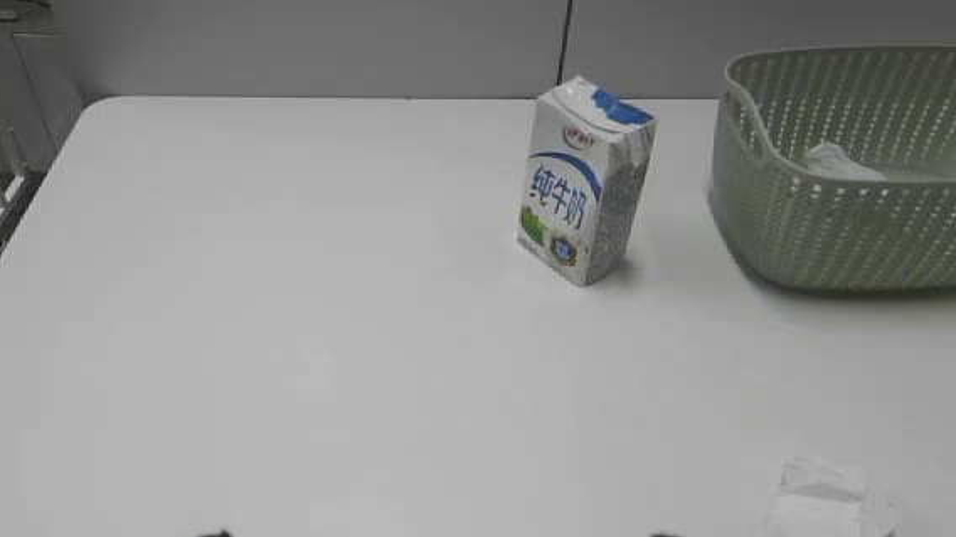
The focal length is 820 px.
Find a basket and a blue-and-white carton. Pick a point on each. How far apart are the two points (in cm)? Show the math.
Basket: pixel (805, 229), depth ≈ 47.1 cm
Blue-and-white carton: pixel (591, 142), depth ≈ 46.2 cm
Gap across the image ≈ 13.1 cm
Depth gap = 47.1 − 46.2 = 0.9 cm
Straight-line distance = √(gap across the image² + depth gap²) = √(13.1² + 0.9²) = 13.1 cm
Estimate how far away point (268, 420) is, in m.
0.45
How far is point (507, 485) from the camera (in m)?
0.42
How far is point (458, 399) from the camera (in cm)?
46.0
